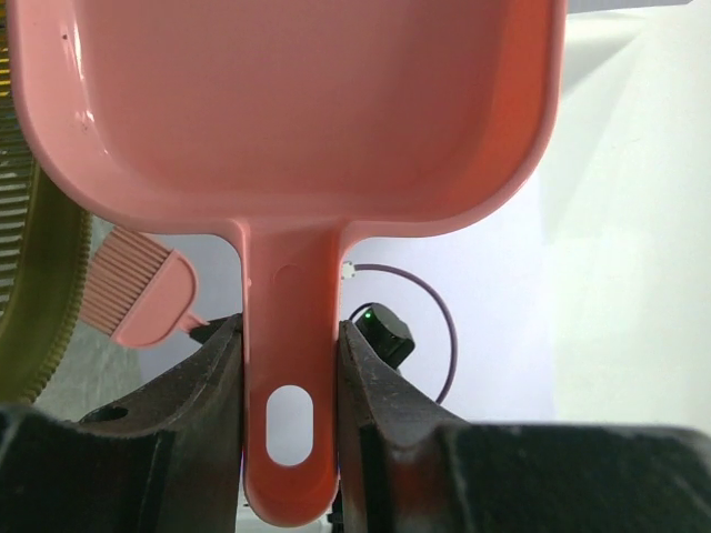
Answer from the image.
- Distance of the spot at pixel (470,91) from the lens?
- Roughly 14.4 cm.
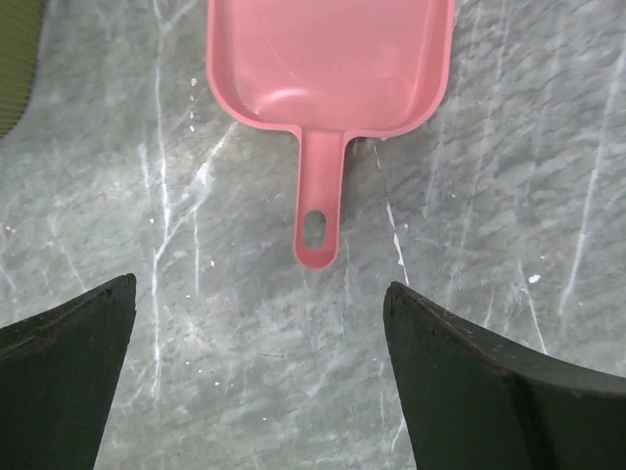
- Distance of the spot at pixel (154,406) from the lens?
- Roughly 30.2 cm.
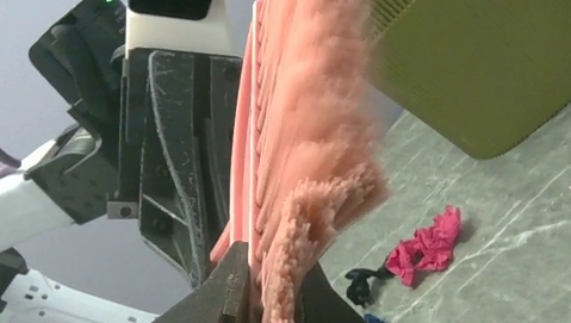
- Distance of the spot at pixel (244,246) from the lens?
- Roughly 13.1 cm.
